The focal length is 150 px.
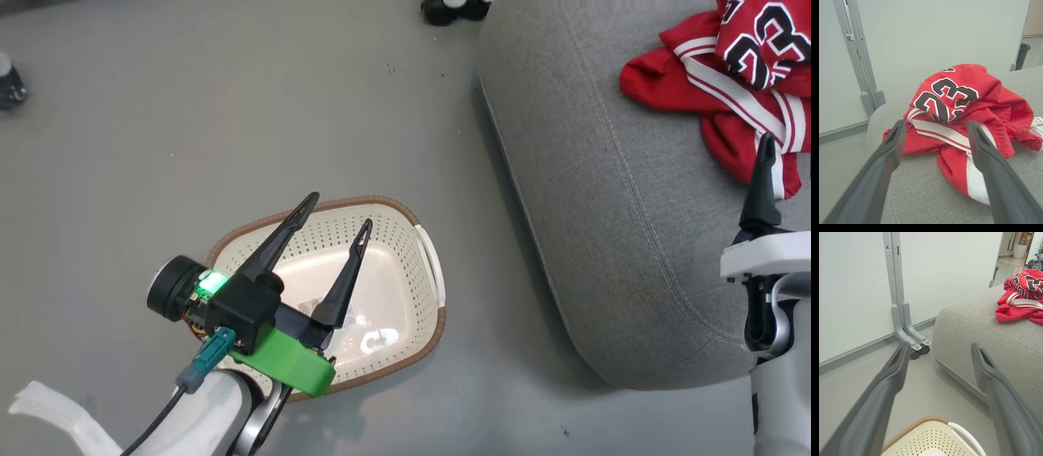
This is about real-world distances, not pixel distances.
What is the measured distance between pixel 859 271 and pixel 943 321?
1.289ft

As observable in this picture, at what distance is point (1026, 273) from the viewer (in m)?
0.432

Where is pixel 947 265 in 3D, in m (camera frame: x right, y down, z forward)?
(0.103, -0.482, 0.909)

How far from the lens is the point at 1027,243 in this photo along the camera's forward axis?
4.033 m

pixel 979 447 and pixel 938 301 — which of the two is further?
pixel 938 301

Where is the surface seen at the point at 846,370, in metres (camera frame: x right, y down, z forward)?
(-0.398, 0.126, 0.728)

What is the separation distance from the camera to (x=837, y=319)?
0.631 meters

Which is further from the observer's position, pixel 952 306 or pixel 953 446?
pixel 952 306

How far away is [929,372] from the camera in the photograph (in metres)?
0.733

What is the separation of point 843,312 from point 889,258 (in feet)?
1.007

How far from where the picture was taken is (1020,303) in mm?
405

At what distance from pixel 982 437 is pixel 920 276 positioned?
78.0cm

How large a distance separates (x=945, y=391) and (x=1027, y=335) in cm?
39.5

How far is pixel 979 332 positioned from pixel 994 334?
0.045 m

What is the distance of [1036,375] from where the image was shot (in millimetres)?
352

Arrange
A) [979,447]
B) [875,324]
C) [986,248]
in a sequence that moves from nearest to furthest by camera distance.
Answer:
1. [979,447]
2. [875,324]
3. [986,248]

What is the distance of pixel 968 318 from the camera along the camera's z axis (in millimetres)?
481

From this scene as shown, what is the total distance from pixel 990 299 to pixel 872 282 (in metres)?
0.498

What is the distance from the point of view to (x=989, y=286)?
1387 mm

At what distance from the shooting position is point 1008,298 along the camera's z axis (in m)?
0.417

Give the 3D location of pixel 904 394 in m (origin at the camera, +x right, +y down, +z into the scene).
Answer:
(-0.106, 0.204, 0.632)

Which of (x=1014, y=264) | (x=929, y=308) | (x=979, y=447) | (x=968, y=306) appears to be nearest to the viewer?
(x=979, y=447)

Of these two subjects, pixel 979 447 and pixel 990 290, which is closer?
pixel 979 447
